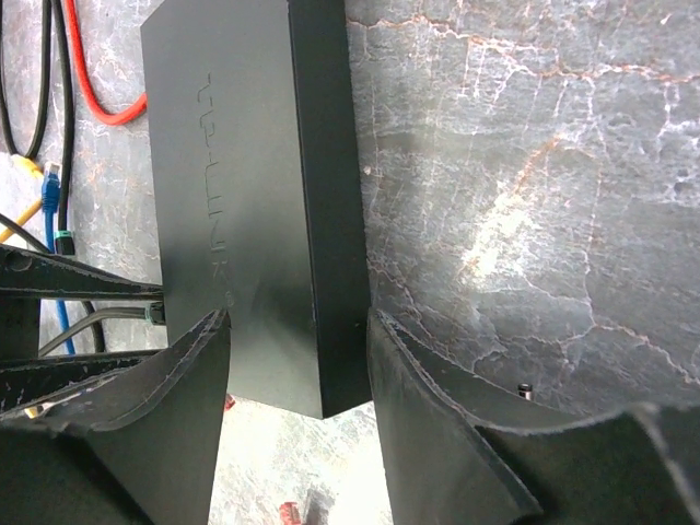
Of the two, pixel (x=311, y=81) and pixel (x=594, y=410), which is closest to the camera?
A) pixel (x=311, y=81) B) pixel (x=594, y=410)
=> B
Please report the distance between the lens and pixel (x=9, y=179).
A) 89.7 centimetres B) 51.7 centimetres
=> B
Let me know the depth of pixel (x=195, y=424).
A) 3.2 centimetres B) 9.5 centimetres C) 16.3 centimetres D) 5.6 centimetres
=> B
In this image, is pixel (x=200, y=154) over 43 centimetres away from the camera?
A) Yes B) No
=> B
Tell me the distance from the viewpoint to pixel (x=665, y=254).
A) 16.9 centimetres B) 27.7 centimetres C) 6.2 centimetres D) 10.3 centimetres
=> D
